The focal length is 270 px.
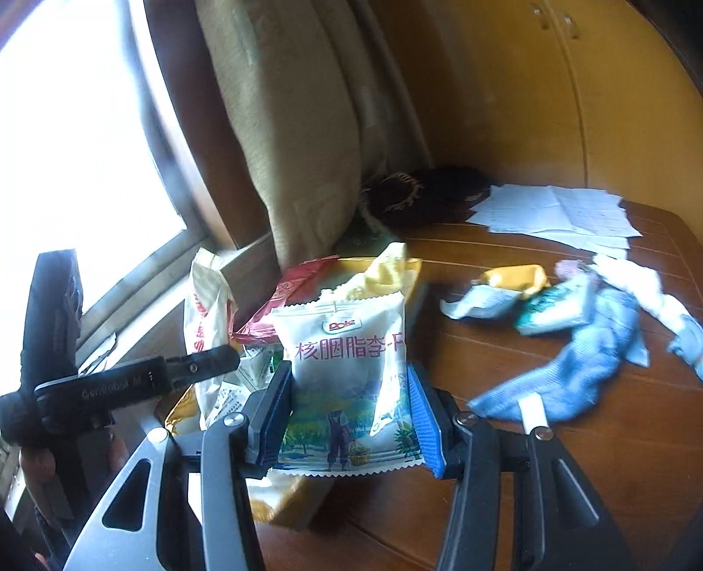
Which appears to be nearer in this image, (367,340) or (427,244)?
(367,340)

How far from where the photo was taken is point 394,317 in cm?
11.5

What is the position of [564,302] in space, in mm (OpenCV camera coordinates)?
(177, 6, 172)

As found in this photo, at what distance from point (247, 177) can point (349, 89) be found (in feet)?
0.805

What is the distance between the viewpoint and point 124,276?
0.340 m

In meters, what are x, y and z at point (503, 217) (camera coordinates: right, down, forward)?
(0.271, -0.139, 0.408)

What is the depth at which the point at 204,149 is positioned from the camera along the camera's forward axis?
0.314 meters

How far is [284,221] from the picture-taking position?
0.361m

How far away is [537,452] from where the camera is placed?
53mm

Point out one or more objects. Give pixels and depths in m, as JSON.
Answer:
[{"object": "white Dole snack pouch", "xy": [347, 365], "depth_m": 0.110}]

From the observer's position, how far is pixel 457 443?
67mm

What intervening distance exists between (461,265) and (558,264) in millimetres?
133

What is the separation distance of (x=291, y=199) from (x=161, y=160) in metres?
0.276

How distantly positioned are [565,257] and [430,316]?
21.6 centimetres

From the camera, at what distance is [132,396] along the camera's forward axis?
0.093 m

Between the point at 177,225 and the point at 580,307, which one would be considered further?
the point at 177,225

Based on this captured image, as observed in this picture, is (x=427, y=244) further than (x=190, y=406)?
Yes

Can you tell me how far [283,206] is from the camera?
35.0 centimetres
